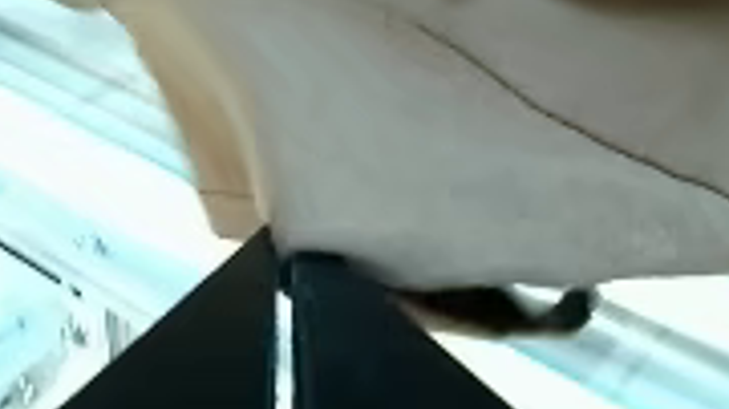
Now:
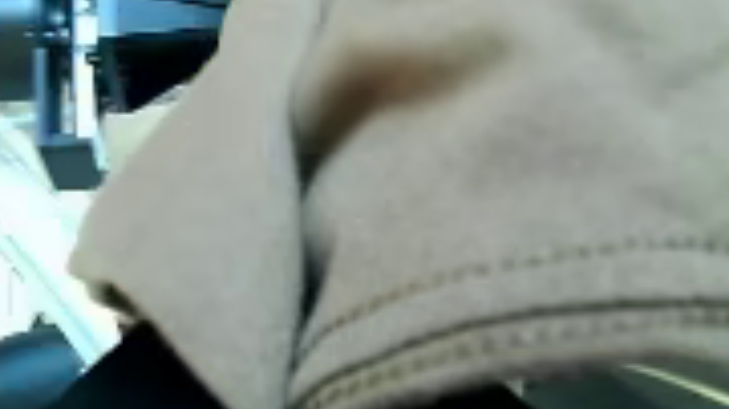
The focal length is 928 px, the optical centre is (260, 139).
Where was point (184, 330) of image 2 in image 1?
moved
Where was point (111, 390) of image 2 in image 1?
on the gripper
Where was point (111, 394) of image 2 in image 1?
on the gripper
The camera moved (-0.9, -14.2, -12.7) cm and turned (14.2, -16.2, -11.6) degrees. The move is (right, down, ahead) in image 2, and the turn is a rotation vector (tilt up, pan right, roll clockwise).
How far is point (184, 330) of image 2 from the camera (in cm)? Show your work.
In image 1: it moved, so can't triangulate
Depth by eye ≈ 10.9 cm
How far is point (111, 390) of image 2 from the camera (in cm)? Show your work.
In image 1: it moves with the camera, so can't triangulate
Depth by eye ≈ 10.6 cm
